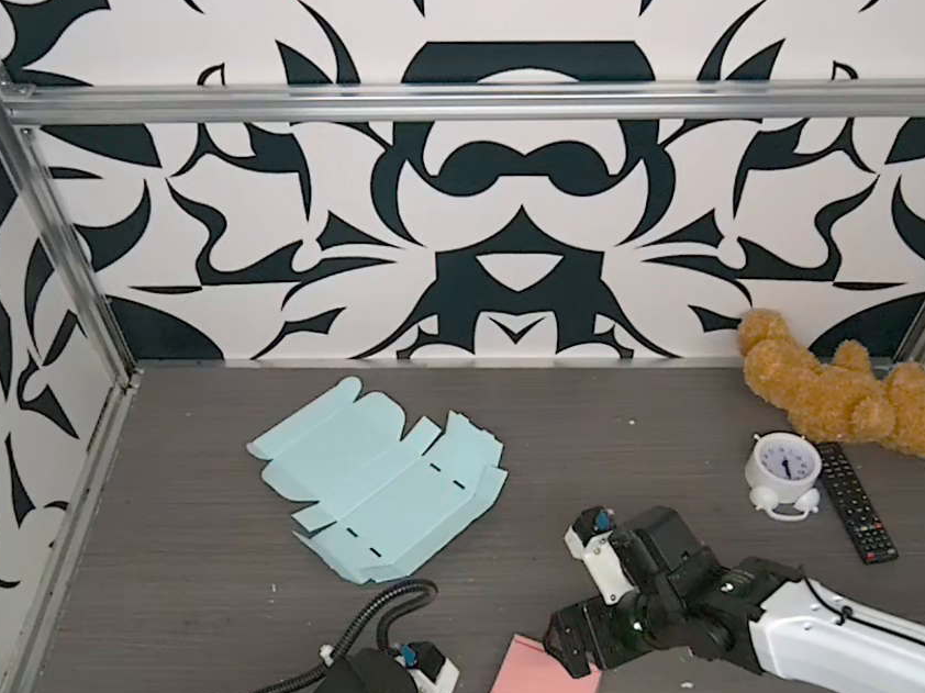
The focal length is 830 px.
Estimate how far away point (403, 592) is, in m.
0.601
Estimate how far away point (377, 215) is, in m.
1.101
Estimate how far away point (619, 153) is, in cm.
103.4
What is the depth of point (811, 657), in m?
0.587
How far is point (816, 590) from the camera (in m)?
0.609
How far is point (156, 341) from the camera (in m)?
1.251
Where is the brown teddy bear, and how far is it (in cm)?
(844, 395), 108.8 cm
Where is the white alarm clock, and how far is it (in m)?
(783, 467), 1.090 m
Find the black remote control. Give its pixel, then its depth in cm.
(873, 543), 103.8 cm
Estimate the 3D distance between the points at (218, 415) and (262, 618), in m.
0.340
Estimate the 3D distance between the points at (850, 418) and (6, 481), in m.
1.048
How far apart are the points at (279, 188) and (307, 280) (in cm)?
14.1
